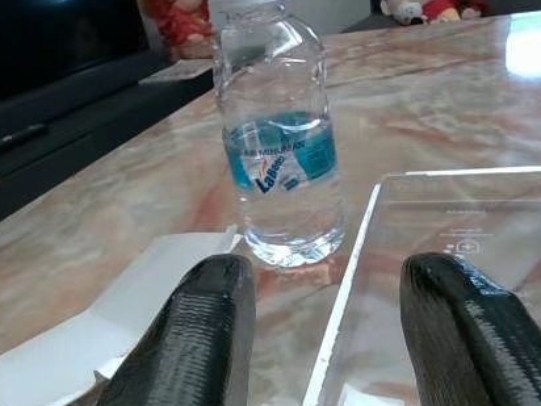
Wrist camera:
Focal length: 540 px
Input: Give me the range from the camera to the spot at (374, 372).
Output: 18.5 centimetres or so.
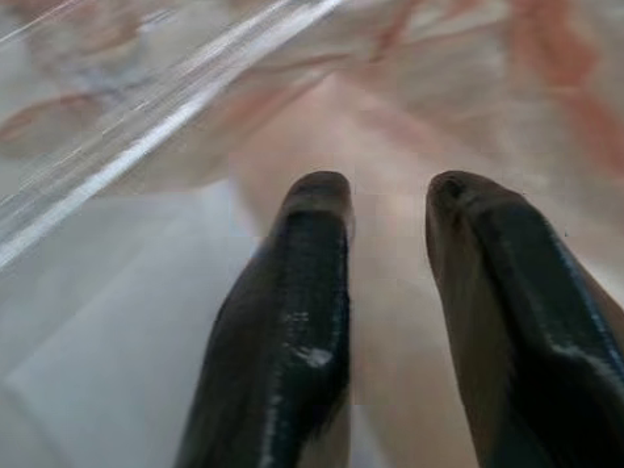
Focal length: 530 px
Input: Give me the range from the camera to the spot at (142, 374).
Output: 11.5 centimetres or so.
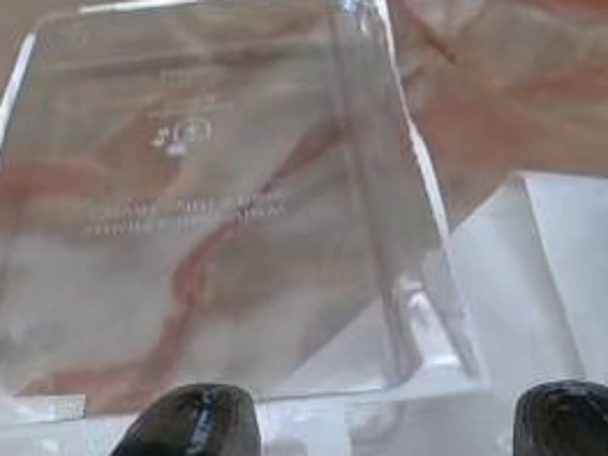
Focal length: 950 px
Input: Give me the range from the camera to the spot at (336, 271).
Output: 20.6 centimetres or so.
